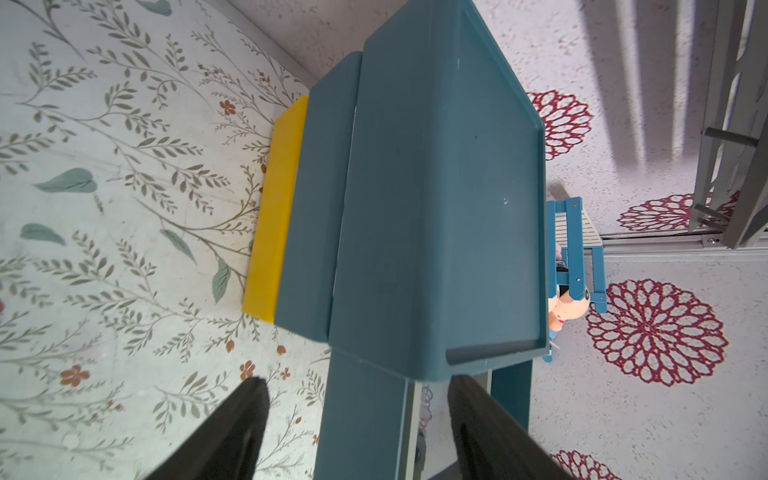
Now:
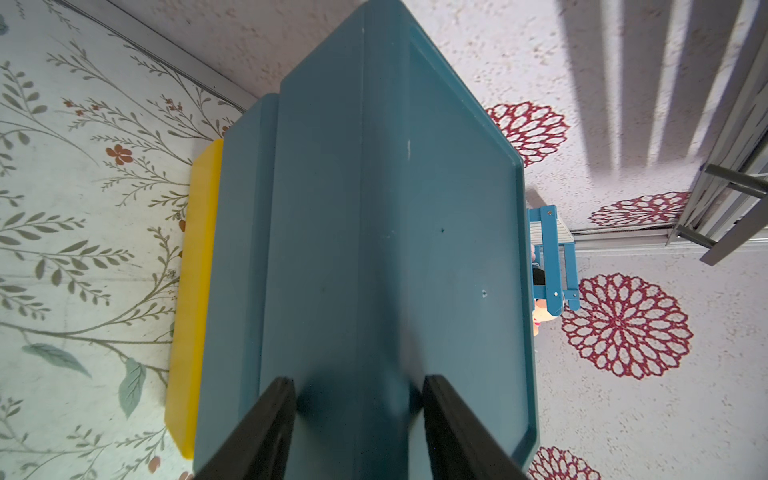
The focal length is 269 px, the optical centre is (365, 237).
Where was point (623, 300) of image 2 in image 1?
[653, 306]
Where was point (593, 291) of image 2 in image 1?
[621, 295]
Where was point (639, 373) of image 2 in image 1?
[668, 380]
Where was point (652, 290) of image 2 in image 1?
[684, 297]
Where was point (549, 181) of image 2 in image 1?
[575, 175]
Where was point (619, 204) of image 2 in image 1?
[649, 204]
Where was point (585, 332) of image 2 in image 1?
[612, 336]
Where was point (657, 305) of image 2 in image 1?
[689, 312]
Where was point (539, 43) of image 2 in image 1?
[563, 35]
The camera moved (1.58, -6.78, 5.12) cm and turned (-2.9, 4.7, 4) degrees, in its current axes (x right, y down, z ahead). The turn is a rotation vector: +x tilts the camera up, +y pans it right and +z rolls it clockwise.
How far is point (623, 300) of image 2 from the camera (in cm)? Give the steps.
Same point in image 1: (653, 306)
Lens distortion: small
Without the rotation = (653, 306) rotated by (2.9, -4.7, -4) degrees = (610, 269)
Disparity in y = 269 - 300 = -31 px
Pixels from centre = 269 - 237 = 32 px
Depth = (focal length * move down - pixels from centre * move ahead) / disparity = (269 * (-6.78) - 32 * 5.12) / (-31) = (-1823.82 - 163.84) / (-31) = -1987.66 / (-31) = 64.1 cm
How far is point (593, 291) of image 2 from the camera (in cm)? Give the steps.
Same point in image 1: (621, 295)
Lens distortion: small
Without the rotation = (621, 295) rotated by (2.9, -4.7, -4) degrees = (583, 262)
Disparity in y = 262 - 291 = -29 px
Pixels from centre = 262 - 237 = 25 px
Depth = (focal length * move down - pixels from centre * move ahead) / disparity = (269 * (-6.78) - 25 * 5.12) / (-29) = (-1823.82 - 128) / (-29) = -1951.82 / (-29) = 67.3 cm
